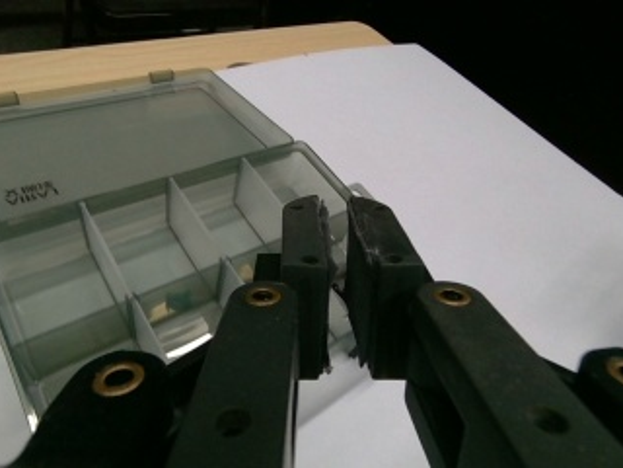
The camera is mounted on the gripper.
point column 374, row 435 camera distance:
21.9 centimeters
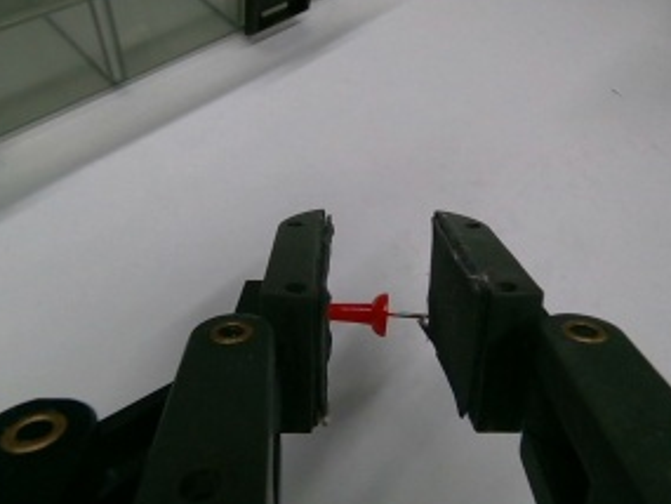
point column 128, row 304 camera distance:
12.5 centimeters
